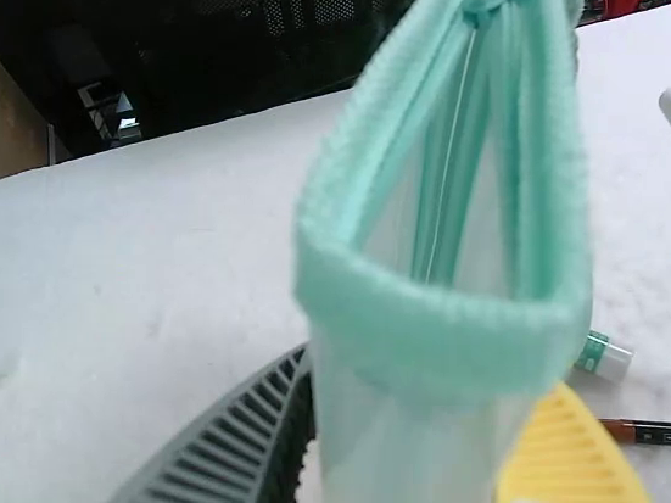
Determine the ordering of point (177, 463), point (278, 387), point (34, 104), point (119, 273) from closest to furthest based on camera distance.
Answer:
point (177, 463), point (278, 387), point (119, 273), point (34, 104)

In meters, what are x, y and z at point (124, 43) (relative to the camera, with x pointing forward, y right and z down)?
(0.554, -0.208, -0.206)

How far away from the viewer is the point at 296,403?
11.4cm

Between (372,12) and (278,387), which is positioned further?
(372,12)

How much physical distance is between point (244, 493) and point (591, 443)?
6.0cm

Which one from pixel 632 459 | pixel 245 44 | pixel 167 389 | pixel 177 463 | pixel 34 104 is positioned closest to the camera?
pixel 177 463

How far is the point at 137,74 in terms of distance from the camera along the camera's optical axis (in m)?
0.596

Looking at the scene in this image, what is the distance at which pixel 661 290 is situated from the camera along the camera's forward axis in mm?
293

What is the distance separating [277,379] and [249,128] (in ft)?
1.205

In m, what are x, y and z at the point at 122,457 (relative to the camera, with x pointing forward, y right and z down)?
(0.267, -0.102, 0.098)

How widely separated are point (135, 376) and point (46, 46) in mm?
1240

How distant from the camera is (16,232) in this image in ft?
1.308

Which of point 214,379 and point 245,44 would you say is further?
point 245,44

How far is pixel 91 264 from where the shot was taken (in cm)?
36.6

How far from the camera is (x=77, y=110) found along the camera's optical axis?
1397 mm

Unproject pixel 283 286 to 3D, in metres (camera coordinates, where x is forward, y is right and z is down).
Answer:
(0.331, -0.031, 0.021)

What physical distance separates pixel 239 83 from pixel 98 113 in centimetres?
99.5

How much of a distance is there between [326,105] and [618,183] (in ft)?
0.782

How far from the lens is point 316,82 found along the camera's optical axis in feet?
2.062

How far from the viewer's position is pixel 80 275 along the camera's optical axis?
1.181 ft

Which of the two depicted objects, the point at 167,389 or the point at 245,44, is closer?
the point at 167,389

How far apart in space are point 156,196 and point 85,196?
0.184 ft

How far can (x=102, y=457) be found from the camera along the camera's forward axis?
0.269m
